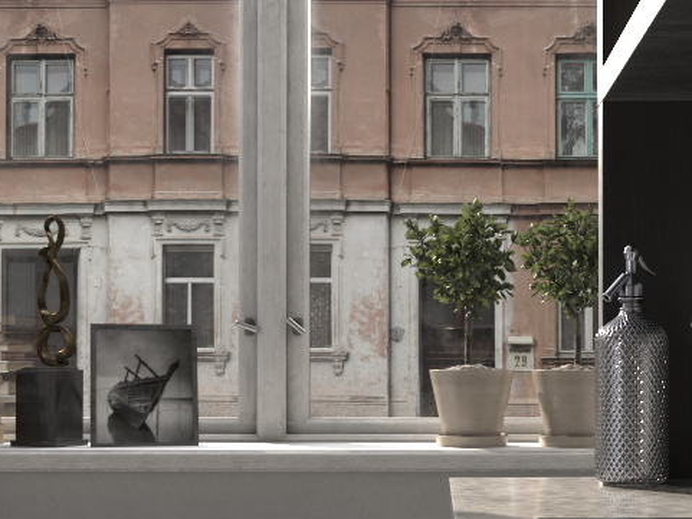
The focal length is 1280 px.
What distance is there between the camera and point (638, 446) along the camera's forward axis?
5.85 feet

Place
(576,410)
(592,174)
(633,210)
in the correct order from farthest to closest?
(592,174), (576,410), (633,210)

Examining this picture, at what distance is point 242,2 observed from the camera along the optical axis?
291 centimetres

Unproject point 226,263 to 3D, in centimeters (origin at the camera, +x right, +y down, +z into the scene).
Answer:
(-27, 1, 288)

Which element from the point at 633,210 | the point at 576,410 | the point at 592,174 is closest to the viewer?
the point at 633,210

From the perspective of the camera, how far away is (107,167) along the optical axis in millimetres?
2918

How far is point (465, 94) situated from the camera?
287 centimetres

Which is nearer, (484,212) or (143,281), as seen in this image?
(484,212)

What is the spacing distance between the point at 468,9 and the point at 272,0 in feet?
1.43

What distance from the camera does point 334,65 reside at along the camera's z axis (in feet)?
9.51

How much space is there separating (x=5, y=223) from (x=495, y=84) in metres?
1.14

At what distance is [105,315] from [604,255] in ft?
4.40

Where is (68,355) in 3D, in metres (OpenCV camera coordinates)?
(-0.58, 0.20, 2.71)

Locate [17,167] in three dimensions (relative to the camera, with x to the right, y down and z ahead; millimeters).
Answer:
(-732, -204, 2932)

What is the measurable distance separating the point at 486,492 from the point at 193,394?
1.11m

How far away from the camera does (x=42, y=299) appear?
9.02ft

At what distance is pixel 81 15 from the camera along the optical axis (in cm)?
295

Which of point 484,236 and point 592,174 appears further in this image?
point 592,174

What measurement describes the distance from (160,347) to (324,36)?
786 mm

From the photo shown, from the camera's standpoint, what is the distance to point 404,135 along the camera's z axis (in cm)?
287

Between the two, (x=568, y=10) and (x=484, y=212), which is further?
(x=568, y=10)

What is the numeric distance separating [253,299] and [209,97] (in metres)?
0.47

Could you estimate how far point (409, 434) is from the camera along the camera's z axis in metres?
2.78
